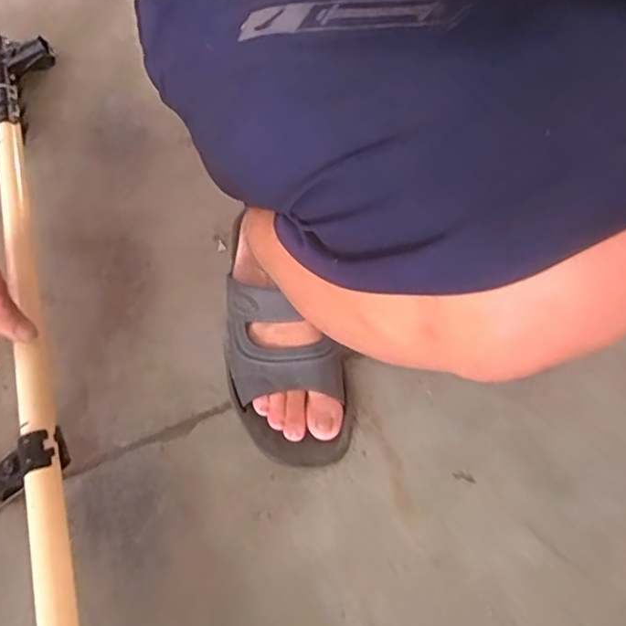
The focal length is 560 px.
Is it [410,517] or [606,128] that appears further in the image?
[410,517]

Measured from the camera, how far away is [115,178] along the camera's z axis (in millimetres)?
641

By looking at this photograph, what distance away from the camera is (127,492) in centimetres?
49.9

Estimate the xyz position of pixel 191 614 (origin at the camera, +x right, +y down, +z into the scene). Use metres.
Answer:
(-0.099, 0.244, 0.461)

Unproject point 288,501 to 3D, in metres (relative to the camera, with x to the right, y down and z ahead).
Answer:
(-0.022, 0.166, 0.501)

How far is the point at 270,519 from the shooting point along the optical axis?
0.494m

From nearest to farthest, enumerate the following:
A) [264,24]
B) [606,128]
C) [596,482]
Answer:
[606,128] → [264,24] → [596,482]

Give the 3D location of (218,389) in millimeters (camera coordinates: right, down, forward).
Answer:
(-92, 74, 544)

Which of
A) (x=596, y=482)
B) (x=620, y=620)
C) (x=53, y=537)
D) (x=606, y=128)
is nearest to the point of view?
(x=606, y=128)

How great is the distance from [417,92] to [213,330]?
437 mm

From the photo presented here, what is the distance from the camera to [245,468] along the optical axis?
506mm

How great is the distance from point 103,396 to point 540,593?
16.80 inches

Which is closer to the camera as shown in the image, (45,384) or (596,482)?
(45,384)

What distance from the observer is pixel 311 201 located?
20.6 centimetres

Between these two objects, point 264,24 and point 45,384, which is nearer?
point 264,24

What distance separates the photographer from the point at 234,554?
18.92 inches

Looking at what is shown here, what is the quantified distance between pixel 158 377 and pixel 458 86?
1.492 feet

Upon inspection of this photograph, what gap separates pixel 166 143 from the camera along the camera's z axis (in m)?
0.672

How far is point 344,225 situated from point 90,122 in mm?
603

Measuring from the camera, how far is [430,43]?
173mm

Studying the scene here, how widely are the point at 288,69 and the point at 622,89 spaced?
128 millimetres

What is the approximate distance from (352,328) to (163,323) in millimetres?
381

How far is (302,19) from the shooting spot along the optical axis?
0.222 metres
